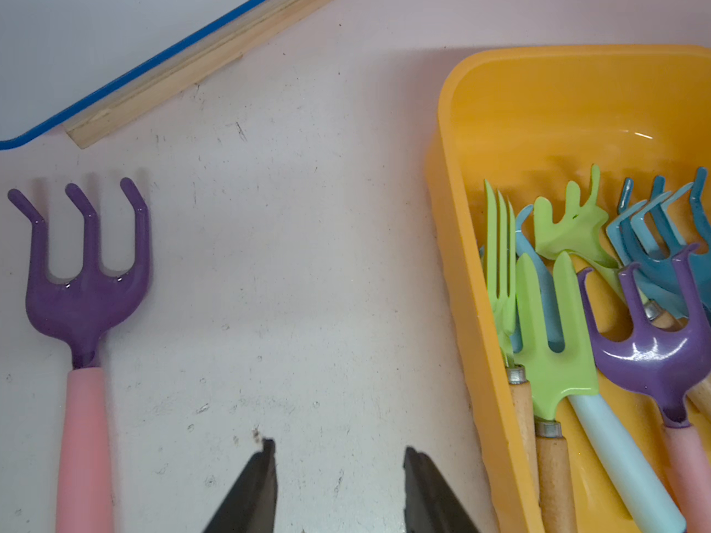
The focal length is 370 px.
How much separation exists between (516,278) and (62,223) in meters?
0.308

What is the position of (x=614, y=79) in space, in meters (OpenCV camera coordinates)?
(0.184, -0.126, 0.273)

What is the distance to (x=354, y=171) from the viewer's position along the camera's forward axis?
278mm

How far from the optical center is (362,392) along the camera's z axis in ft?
0.785

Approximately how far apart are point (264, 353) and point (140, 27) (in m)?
0.196

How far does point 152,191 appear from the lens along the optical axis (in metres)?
0.247

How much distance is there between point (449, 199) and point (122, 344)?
0.214m

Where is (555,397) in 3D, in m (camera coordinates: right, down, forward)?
(0.126, 0.078, 0.240)

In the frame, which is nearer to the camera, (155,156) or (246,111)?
(155,156)

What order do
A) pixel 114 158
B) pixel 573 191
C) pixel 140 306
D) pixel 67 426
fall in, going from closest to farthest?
pixel 67 426, pixel 140 306, pixel 114 158, pixel 573 191

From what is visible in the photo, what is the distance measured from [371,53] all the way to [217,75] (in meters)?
0.127

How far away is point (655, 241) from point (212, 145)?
34.7 centimetres

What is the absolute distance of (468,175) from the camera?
292 mm

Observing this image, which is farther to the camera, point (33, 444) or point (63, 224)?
point (63, 224)

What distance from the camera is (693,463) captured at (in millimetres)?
240

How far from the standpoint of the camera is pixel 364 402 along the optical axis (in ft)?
0.780

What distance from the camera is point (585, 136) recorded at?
316 millimetres

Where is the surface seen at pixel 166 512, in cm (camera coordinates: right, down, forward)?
(-10.8, 13.1, 20.4)

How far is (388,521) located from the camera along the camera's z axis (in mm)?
224

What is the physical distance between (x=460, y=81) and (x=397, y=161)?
2.90 inches

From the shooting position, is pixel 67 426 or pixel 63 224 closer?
pixel 67 426

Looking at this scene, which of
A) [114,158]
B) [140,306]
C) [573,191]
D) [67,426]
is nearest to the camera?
[67,426]

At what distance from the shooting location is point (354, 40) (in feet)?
1.017
